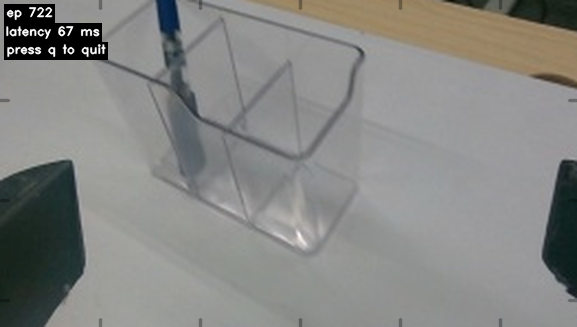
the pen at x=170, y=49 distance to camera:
261 millimetres
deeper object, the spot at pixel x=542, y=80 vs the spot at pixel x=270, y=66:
the spot at pixel x=542, y=80
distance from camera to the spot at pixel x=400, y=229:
274 millimetres
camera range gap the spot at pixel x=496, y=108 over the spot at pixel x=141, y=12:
70 millimetres
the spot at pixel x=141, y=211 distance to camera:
297 millimetres
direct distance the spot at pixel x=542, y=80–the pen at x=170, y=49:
253 millimetres
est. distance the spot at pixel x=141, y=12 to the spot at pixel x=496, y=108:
235 millimetres
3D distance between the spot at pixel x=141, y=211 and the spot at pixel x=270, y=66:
124 millimetres
